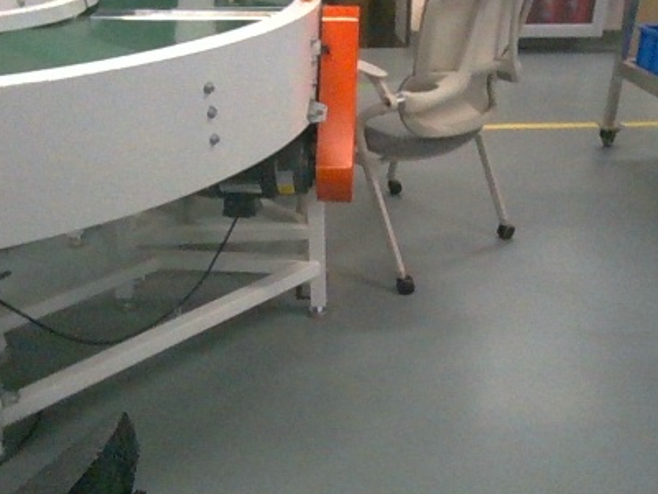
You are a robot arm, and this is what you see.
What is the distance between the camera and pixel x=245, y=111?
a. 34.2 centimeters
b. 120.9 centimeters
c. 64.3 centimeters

b.

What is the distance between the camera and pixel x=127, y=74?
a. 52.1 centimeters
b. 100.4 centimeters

b.

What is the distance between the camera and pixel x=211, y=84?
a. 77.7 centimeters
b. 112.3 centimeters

b.

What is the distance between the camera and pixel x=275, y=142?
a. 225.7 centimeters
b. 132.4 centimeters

b.

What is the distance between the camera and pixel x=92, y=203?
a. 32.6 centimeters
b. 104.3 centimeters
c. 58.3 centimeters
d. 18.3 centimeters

b.

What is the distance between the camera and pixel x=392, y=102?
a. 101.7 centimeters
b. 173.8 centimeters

b.

